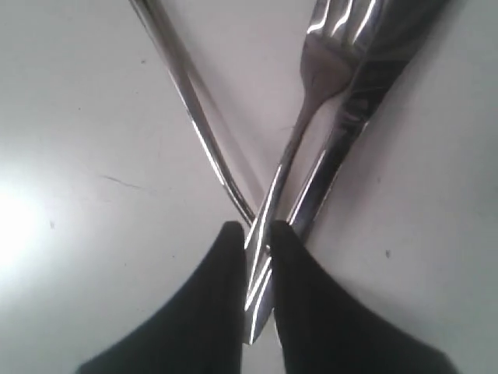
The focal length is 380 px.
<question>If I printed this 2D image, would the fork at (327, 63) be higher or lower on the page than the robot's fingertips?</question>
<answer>In the 2D image, the fork at (327, 63) appears higher than the robot's fingertips.</answer>
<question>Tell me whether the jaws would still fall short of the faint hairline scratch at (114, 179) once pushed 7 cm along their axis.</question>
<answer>yes</answer>
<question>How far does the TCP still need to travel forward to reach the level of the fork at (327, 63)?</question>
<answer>Approx. 0.053 m.</answer>
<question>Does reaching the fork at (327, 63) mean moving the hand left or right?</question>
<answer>The fork at (327, 63)? right.</answer>
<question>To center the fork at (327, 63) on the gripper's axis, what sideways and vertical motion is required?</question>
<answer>The gripper should go 0.029 m right and 0.060 m up.</answer>
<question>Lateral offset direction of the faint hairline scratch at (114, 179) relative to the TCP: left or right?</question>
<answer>Left, no doubt.</answer>
